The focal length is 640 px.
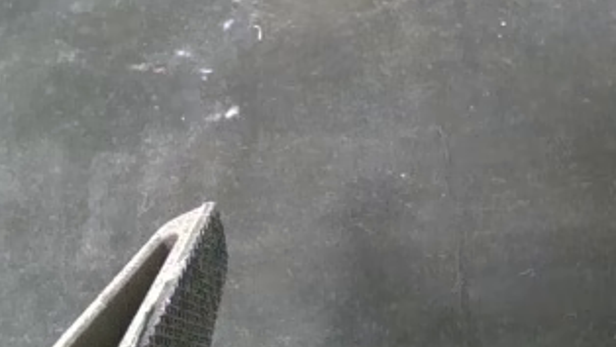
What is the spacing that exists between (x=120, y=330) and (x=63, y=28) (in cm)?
20.6

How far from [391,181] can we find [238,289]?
0.061 metres

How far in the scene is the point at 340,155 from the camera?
0.723ft

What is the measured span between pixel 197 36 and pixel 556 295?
6.43 inches

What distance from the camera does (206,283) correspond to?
4.47 inches

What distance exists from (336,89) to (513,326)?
10.4cm

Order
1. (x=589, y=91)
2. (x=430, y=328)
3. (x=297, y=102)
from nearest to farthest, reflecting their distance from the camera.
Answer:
(x=430, y=328)
(x=589, y=91)
(x=297, y=102)

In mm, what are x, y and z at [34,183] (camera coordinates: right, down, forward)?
(-95, 4, 243)

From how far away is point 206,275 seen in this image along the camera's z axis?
0.114 metres

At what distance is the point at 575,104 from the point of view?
0.686ft

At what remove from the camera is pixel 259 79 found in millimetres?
241

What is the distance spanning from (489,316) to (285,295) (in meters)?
0.065

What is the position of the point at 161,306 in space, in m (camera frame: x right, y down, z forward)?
(-0.021, 0.020, 0.095)

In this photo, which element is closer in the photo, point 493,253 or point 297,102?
point 493,253

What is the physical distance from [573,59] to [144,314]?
0.593 ft

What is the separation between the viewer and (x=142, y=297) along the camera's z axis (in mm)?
99

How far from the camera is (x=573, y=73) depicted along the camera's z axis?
0.214 metres

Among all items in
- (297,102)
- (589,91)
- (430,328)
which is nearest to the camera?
(430,328)

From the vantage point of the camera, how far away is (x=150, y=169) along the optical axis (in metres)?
0.235

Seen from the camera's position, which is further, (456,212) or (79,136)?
(79,136)

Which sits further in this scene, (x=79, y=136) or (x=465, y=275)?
(x=79, y=136)

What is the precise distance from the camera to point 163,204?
227 mm

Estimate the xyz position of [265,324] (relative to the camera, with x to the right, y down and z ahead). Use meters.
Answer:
(-0.013, 0.048, 0.200)
